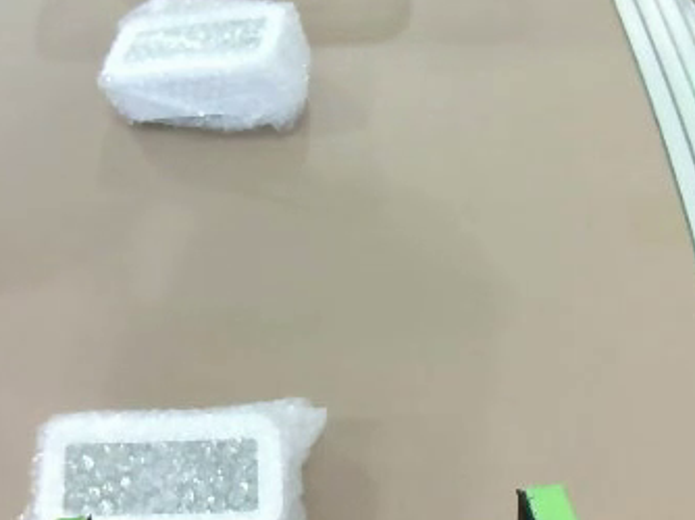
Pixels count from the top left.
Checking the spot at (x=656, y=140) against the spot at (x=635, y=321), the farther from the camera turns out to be the spot at (x=656, y=140).
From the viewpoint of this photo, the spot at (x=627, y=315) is 496 millimeters away.
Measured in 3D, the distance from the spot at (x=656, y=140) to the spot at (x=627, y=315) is 162 millimeters.
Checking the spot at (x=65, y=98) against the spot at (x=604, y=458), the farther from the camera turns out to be the spot at (x=65, y=98).
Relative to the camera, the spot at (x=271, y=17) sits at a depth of 539 millimeters.
